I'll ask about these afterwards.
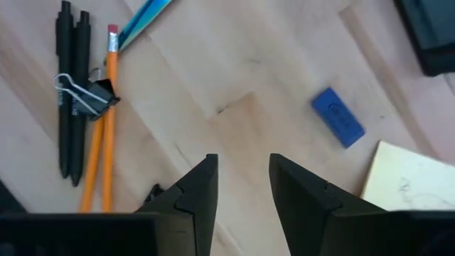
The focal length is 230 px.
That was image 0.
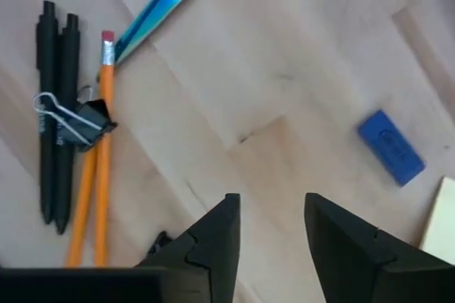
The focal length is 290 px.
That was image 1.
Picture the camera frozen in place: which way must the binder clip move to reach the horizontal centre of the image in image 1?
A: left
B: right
B
